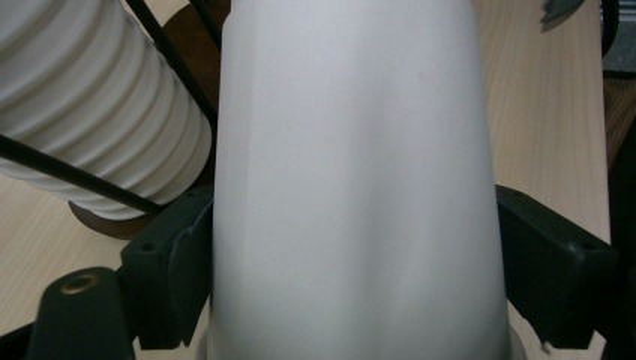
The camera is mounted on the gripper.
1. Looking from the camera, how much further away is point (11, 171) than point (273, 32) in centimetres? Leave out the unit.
7.1
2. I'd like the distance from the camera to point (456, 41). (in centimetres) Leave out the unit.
6.3
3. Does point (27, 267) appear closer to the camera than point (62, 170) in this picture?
No
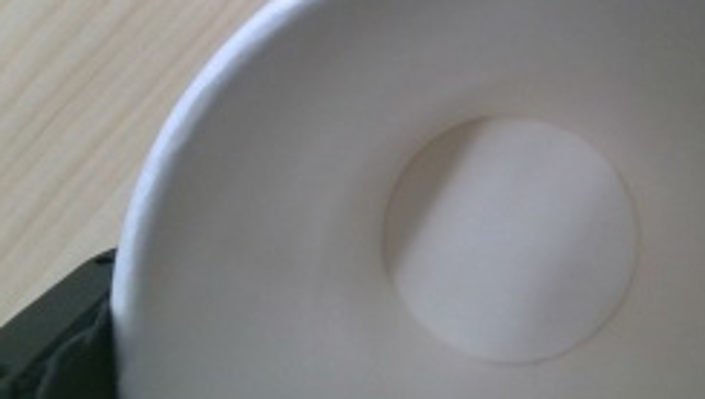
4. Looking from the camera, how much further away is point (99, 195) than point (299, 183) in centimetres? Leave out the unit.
9.0
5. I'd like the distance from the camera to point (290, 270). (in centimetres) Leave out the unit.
9.1
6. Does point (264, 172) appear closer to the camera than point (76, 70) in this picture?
Yes
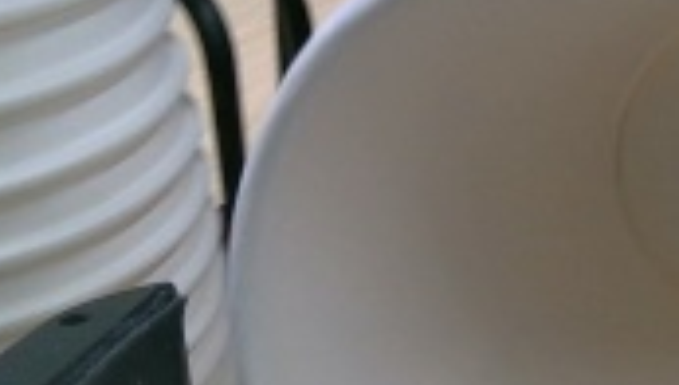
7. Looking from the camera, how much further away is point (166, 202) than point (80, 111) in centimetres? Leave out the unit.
2.2
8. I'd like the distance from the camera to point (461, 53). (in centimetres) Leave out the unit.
6.6
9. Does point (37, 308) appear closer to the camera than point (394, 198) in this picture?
No
